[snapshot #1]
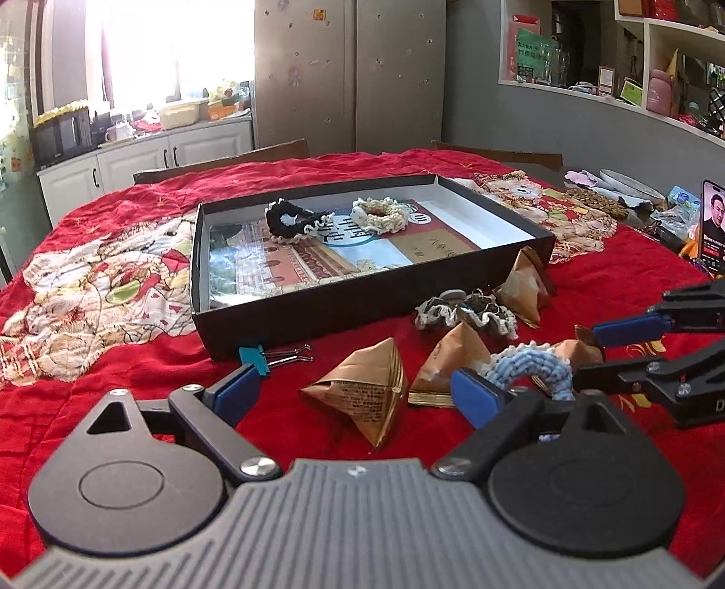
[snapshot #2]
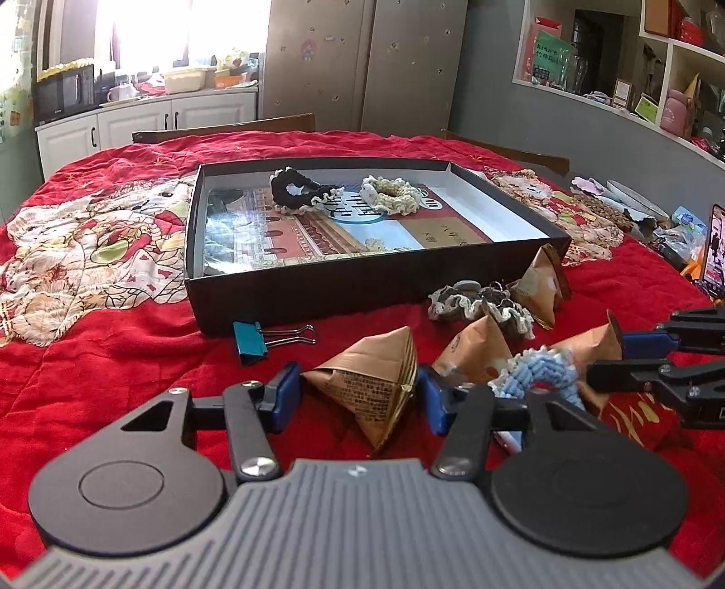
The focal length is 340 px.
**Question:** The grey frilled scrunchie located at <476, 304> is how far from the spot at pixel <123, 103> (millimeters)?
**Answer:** 1928 millimetres

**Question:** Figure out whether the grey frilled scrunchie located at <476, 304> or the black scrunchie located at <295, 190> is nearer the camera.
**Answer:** The grey frilled scrunchie

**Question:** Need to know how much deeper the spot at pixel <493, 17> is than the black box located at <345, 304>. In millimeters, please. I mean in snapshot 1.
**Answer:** 834 millimetres

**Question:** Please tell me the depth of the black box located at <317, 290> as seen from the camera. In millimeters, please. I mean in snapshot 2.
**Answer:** 195 millimetres

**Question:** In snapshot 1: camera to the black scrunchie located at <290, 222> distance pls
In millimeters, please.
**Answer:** 354 millimetres

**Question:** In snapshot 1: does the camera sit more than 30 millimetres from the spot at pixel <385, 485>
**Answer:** Yes

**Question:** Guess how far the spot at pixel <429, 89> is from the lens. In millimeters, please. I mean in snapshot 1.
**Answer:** 1425 millimetres

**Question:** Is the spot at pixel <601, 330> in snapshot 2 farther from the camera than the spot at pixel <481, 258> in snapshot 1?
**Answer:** No

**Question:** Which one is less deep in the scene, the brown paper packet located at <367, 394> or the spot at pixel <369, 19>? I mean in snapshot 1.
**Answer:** The brown paper packet located at <367, 394>

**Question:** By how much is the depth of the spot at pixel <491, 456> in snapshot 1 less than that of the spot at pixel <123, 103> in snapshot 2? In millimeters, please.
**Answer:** 1175 millimetres

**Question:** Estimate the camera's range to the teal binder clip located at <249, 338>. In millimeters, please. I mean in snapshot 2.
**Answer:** 180 millimetres

